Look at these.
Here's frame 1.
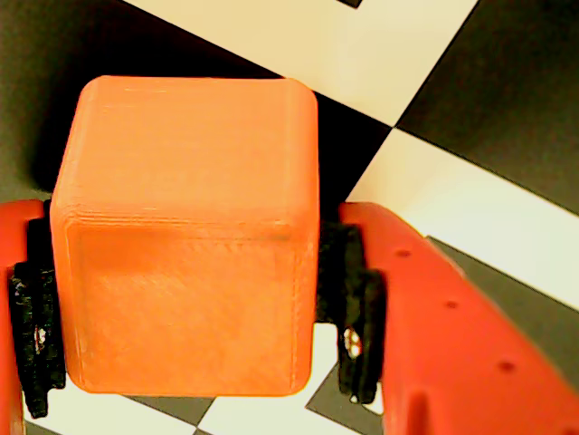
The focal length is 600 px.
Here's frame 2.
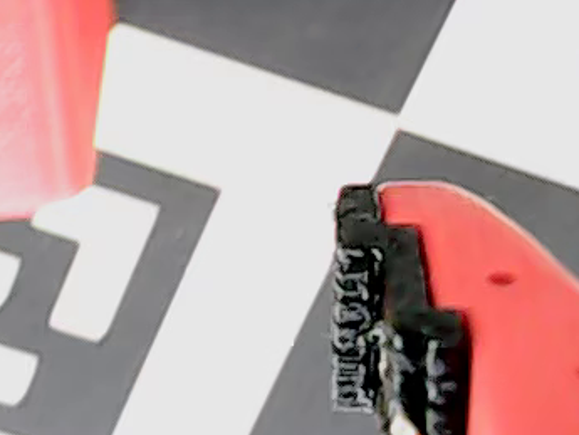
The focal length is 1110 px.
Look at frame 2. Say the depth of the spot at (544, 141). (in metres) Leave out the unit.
0.095

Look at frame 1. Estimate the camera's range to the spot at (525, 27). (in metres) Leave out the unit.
0.049

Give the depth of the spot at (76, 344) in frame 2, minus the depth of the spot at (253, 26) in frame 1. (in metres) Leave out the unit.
0.054

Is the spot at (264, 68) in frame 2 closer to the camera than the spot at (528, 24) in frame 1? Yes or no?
no

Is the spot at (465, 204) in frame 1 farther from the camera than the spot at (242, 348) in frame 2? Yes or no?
no

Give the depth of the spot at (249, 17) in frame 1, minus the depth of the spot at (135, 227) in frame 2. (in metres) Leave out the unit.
-0.049

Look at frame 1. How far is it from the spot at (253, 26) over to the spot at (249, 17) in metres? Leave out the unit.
0.001

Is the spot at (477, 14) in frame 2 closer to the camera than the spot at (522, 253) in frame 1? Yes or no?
no

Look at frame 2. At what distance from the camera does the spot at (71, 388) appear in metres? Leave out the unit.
0.107

